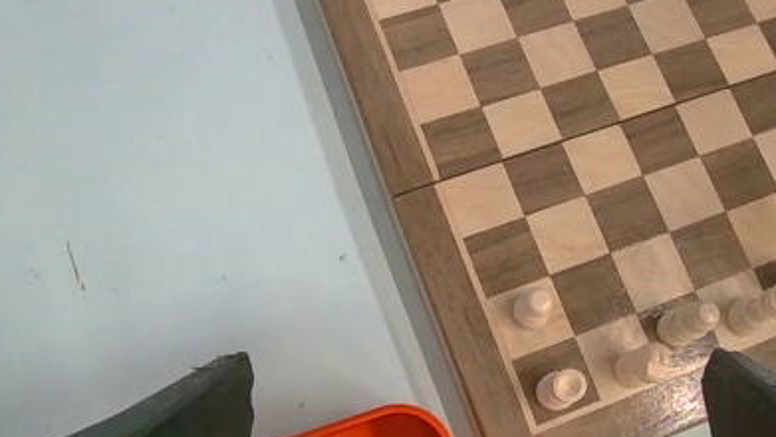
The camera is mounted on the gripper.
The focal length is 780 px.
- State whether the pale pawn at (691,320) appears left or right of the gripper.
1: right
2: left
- 1
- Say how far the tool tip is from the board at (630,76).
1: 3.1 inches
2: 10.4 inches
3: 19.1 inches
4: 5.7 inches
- 2
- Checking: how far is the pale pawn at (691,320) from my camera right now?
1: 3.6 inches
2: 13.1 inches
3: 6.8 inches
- 2
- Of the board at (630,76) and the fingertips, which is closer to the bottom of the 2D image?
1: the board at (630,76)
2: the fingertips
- 2
